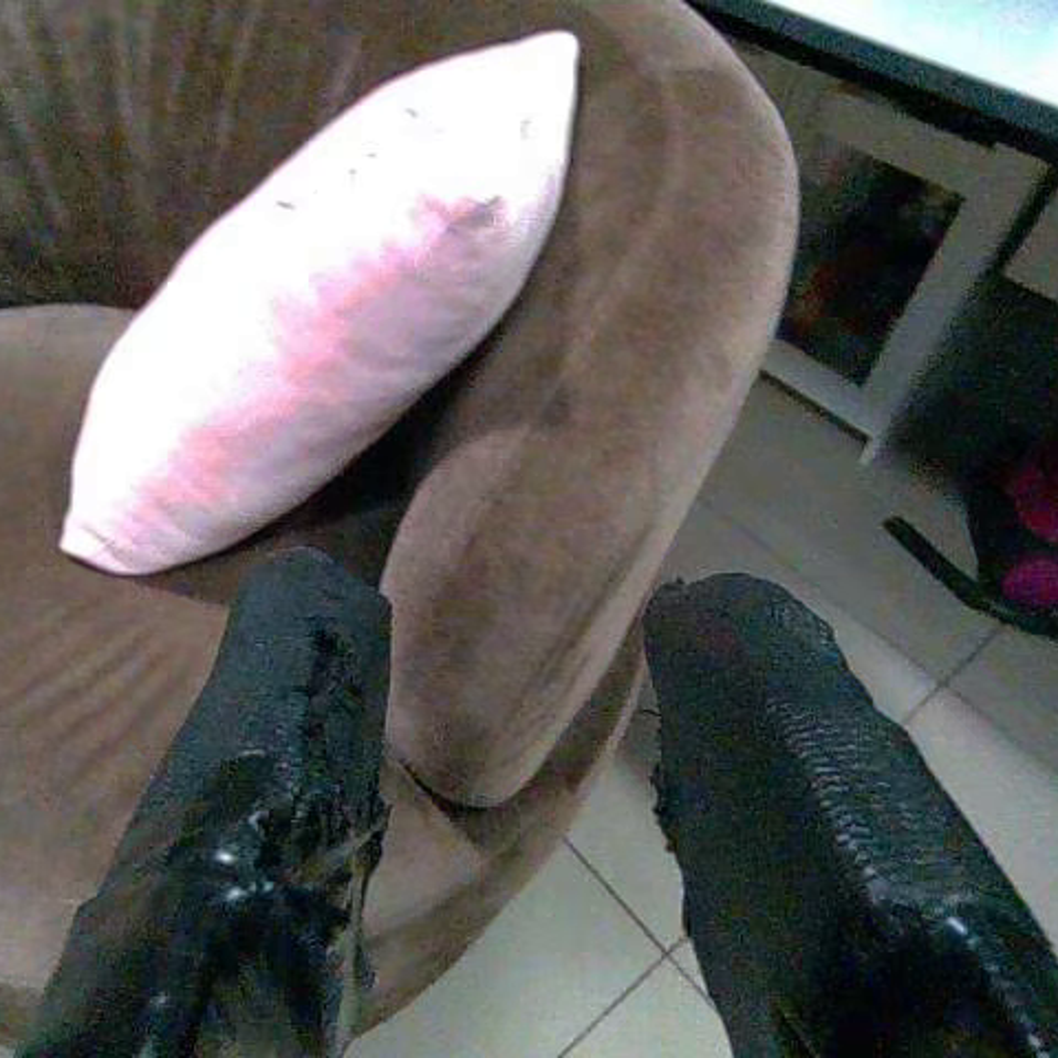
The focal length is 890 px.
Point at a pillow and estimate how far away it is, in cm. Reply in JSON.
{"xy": [325, 303], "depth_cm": 42.3}
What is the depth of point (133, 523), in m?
0.549
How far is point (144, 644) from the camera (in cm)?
55.1
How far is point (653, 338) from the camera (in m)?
0.430
